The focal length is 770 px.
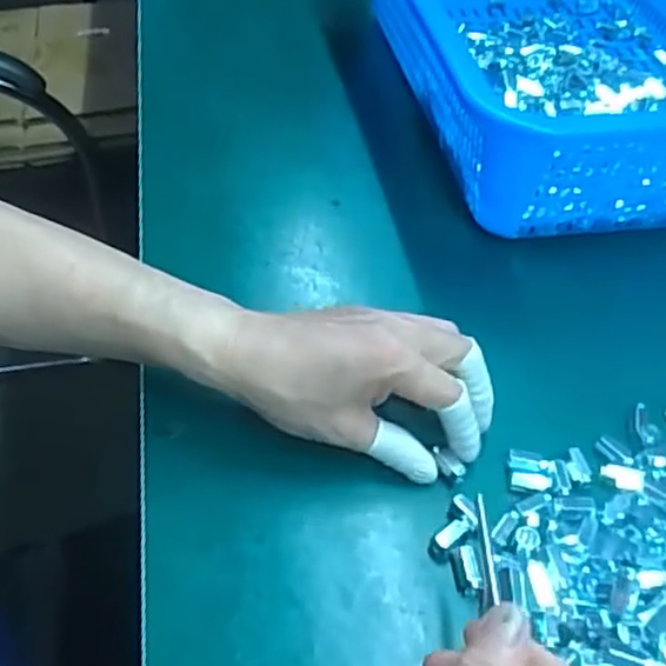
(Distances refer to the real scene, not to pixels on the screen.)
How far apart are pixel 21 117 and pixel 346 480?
2.801 ft

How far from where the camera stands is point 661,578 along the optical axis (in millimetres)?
398

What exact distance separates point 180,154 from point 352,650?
45.4cm

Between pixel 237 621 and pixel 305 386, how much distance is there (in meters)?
0.116

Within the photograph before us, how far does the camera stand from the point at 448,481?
0.441m

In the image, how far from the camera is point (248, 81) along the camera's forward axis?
2.476ft

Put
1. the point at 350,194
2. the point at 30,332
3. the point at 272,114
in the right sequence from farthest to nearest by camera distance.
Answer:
the point at 272,114, the point at 350,194, the point at 30,332

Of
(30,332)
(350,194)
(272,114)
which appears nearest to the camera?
(30,332)

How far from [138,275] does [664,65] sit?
602mm

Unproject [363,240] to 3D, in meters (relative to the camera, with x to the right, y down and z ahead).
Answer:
(0.023, -0.079, 0.632)

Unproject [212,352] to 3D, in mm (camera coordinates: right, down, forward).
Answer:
(-64, 8, 400)

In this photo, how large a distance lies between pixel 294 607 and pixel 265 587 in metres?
0.017

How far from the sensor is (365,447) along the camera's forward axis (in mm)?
424

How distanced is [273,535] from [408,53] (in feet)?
1.427

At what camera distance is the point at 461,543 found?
0.412 m

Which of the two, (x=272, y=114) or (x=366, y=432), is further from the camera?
(x=272, y=114)

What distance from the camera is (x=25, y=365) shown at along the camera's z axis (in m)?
1.365

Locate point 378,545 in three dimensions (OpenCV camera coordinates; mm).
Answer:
(22, 107, 416)

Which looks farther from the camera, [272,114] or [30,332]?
[272,114]

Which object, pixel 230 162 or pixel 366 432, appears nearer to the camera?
pixel 366 432

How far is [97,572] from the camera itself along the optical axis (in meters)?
0.587

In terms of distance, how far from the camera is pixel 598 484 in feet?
1.458

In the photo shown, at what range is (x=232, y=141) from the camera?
2.259ft
